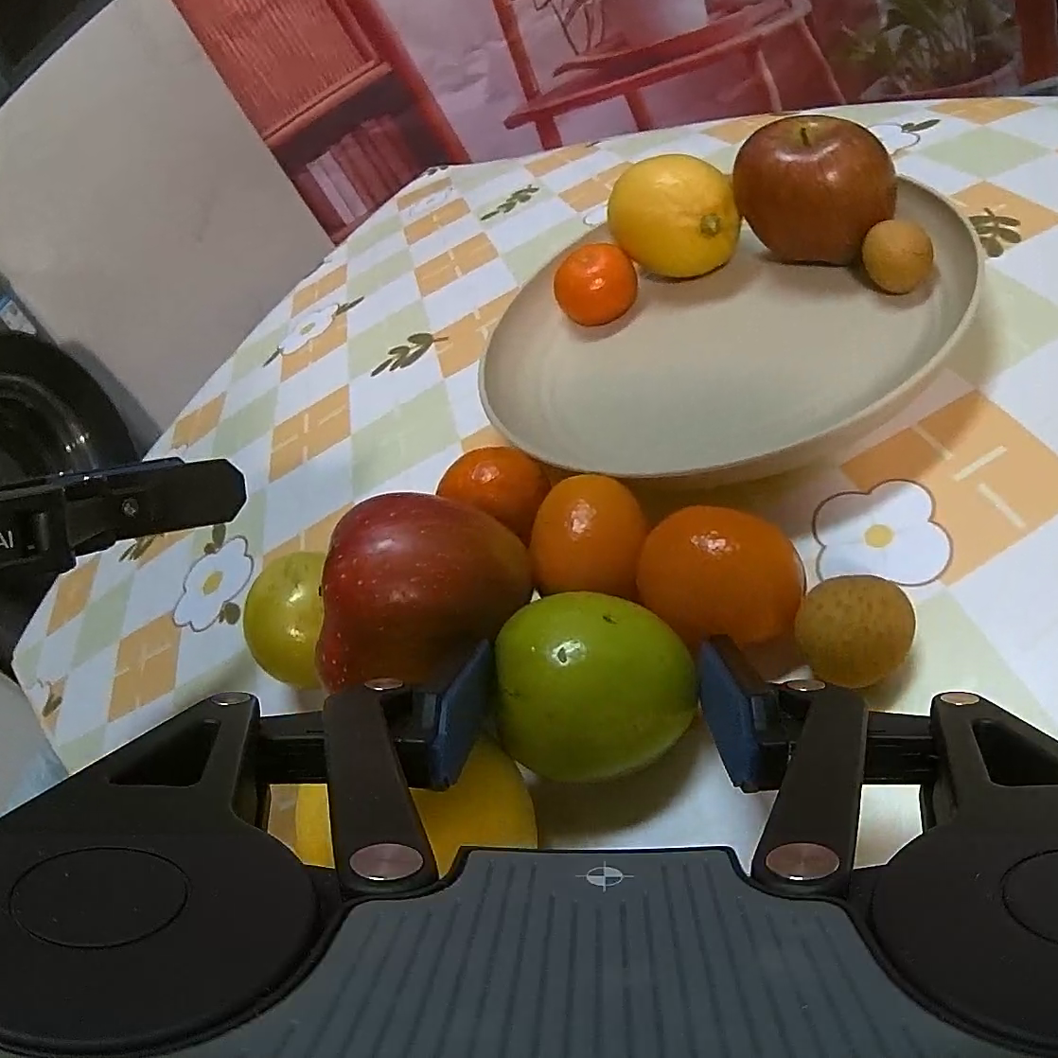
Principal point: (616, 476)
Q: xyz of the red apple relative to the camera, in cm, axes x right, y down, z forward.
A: (-4.1, 2.3, 16.2)
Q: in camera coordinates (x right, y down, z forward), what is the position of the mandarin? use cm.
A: (0.1, -8.7, 29.0)
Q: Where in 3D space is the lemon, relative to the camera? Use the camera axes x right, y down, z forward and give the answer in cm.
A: (3.2, -11.0, 26.7)
